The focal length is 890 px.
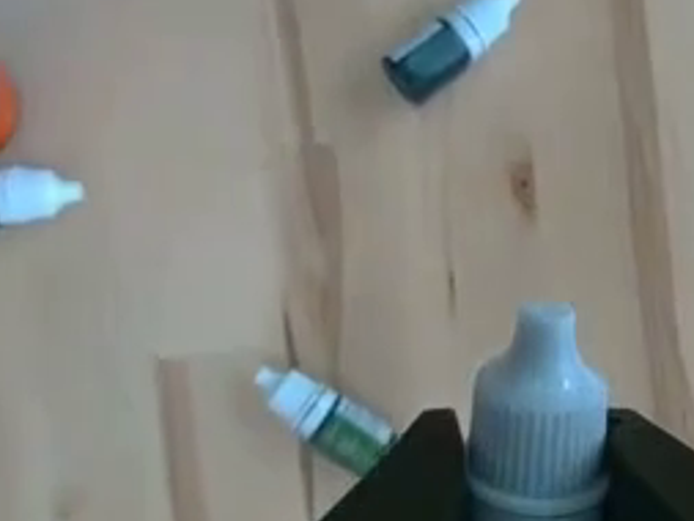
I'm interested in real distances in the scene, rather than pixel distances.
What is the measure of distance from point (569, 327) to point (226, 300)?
215 millimetres

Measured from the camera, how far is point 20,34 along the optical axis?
30.4cm

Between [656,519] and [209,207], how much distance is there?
0.236 metres

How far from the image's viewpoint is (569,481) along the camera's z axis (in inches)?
3.58

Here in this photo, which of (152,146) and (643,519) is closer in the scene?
(643,519)

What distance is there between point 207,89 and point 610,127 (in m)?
0.134

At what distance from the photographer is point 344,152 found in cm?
30.0

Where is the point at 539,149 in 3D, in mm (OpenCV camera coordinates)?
(65, -37, 297)

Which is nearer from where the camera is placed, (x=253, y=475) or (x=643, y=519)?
(x=643, y=519)

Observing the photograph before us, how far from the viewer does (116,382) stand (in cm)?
30.0

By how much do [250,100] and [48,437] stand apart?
0.419 ft

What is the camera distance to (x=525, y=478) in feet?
0.299

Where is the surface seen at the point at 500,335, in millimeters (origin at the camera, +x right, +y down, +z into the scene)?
(52, 25, 297)

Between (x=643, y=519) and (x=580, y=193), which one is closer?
(x=643, y=519)

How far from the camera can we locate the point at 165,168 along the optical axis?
301 millimetres

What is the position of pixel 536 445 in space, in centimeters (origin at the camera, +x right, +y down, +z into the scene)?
(2.0, 1.9, 9.0)

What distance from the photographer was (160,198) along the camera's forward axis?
301mm

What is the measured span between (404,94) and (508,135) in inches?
1.47

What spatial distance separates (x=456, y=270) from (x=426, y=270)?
0.010 m

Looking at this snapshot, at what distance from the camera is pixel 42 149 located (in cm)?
30.3

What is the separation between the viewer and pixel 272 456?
0.298 meters
